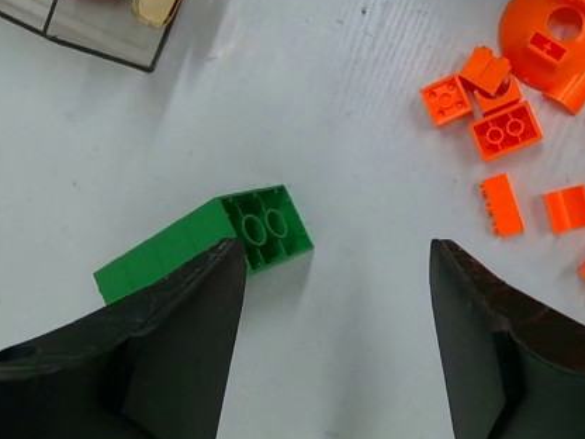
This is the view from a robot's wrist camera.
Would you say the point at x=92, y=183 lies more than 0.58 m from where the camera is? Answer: nope
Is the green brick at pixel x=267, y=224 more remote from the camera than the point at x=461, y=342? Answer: yep
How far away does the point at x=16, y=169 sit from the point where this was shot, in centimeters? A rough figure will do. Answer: 29 cm
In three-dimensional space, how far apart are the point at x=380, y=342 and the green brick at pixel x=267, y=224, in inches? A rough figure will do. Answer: 3 in
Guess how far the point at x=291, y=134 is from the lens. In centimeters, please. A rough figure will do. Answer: 24 cm
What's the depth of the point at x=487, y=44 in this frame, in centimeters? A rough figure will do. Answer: 21 cm
